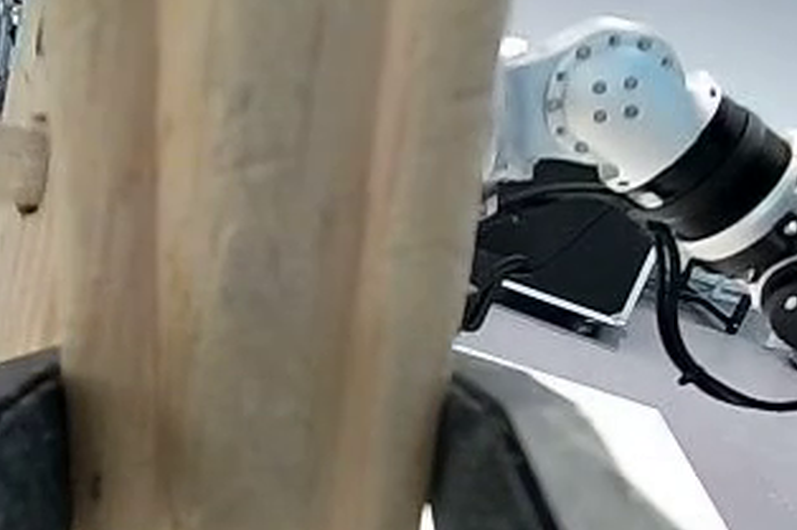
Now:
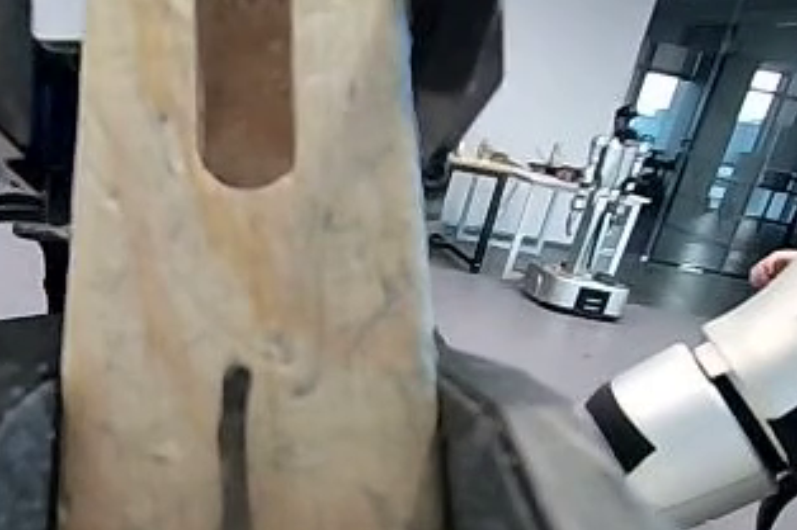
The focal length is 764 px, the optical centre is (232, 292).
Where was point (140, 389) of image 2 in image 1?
moved
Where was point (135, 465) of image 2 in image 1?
moved
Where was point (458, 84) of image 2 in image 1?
moved
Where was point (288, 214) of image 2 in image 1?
moved
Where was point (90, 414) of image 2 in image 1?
moved
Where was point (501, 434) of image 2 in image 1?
on the gripper
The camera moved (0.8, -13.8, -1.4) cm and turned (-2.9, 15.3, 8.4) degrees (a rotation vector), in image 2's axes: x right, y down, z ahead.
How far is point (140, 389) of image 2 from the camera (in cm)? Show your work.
In image 1: it moved, so can't triangulate
Depth by eye ≈ 8.0 cm
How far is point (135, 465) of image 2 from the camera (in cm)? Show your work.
In image 1: it moved, so can't triangulate
Depth by eye ≈ 7.8 cm
